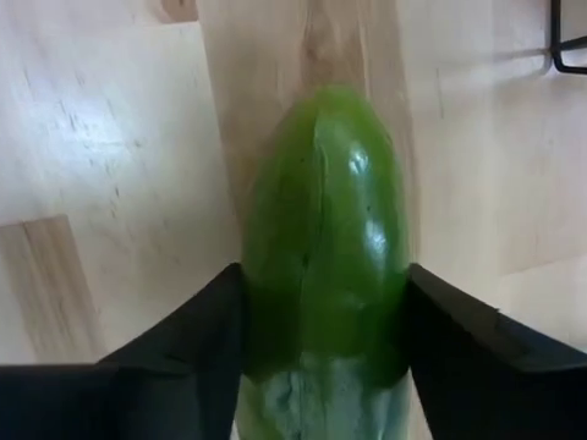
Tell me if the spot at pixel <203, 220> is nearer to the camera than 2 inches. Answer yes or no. no
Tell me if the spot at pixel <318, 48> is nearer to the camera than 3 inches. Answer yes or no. no
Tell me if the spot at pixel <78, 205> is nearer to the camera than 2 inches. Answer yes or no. no
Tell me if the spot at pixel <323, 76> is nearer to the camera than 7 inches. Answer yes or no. yes
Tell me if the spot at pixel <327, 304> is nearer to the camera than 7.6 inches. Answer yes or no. yes
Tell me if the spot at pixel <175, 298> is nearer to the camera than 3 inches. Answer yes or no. no
